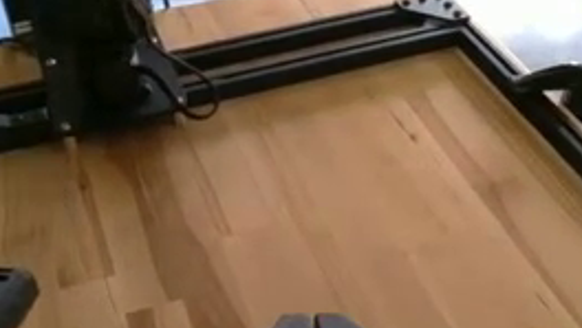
- From the camera's viewpoint, is the surface at (166,73) closer in than the surface at (199,282)? Write 1 for yes and 0 for no.
- 0
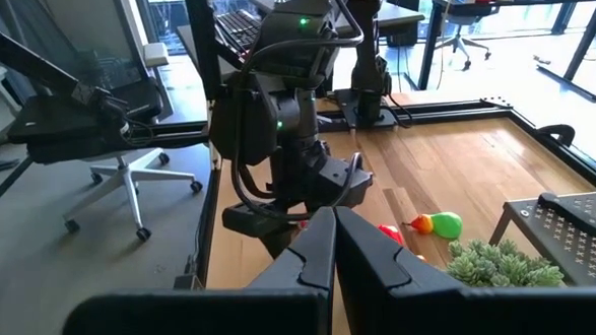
- From the camera's viewpoint, is the surface at (79,52) closer in than the surface at (272,40)? Write 1 for yes and 0 for no.
- 0
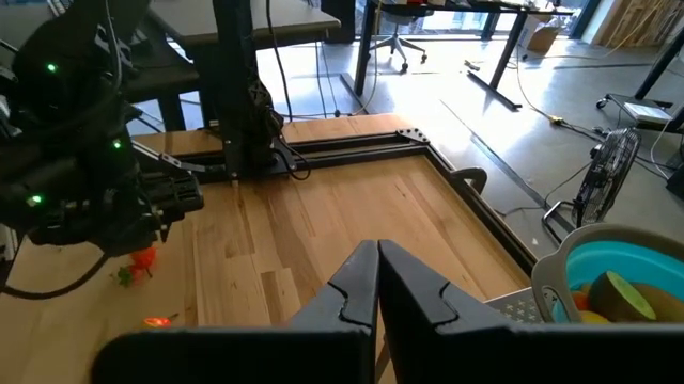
- From the camera's viewpoint, is the surface at (465,76) closer in than the surface at (652,210)? Write 1 for yes and 0 for no.
- 0
